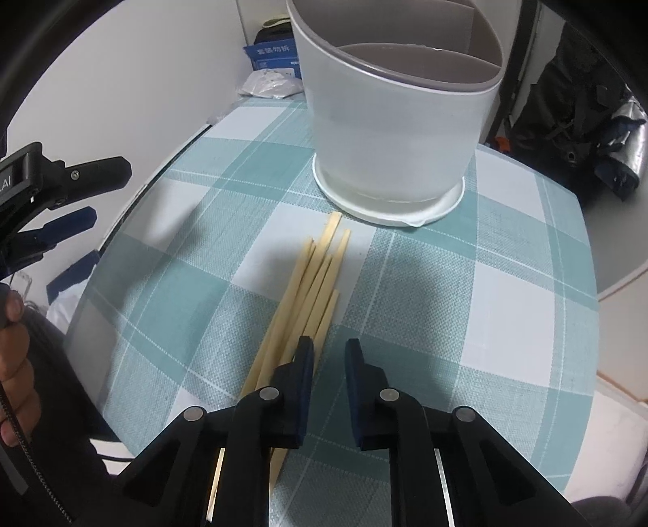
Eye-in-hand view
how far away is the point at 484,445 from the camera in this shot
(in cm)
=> Roughly 5.0cm from the viewpoint.
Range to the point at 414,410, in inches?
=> About 2.7in.
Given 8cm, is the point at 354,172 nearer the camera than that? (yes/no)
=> No
